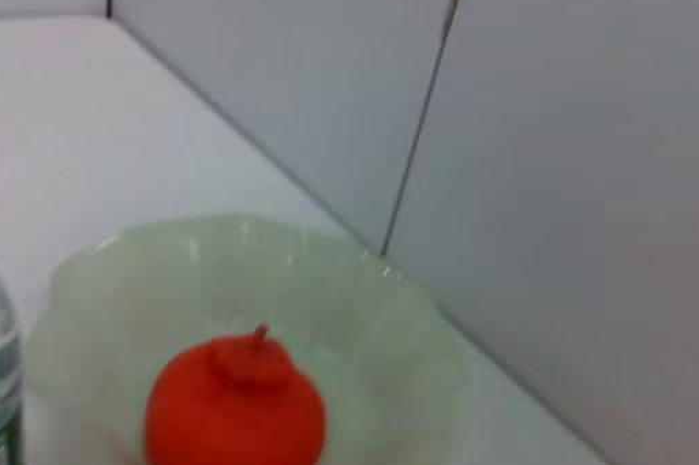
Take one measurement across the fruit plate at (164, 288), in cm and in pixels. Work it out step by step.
True size ≈ 20.7 cm
Edge pixels: (36, 326), (453, 419)
Size in the image = √((453 − 36)² + (419 − 326)²) = 427 px
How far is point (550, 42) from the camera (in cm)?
45.1
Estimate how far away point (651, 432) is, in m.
0.475
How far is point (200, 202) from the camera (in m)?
0.596
